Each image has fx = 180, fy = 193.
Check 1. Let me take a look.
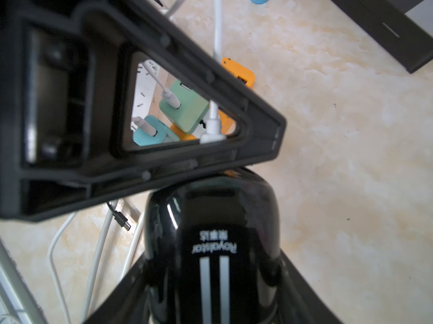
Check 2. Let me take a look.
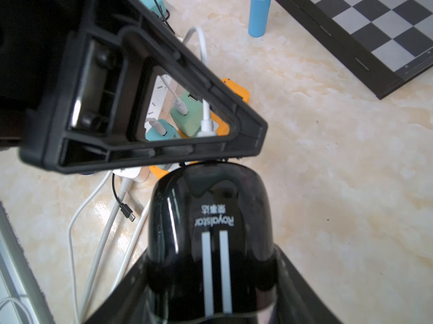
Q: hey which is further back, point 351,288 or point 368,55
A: point 368,55
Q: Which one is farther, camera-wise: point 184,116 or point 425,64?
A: point 425,64
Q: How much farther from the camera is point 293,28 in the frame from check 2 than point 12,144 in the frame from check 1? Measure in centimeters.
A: 26.7
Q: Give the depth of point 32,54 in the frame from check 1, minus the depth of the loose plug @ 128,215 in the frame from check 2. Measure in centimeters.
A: -18.3
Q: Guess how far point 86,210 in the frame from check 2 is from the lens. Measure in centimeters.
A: 24.8
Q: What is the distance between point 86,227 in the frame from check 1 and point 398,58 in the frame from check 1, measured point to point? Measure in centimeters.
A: 42.9
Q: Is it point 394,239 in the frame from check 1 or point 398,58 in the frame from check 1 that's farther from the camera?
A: point 398,58 in the frame from check 1
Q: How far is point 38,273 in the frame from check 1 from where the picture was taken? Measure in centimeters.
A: 22.0
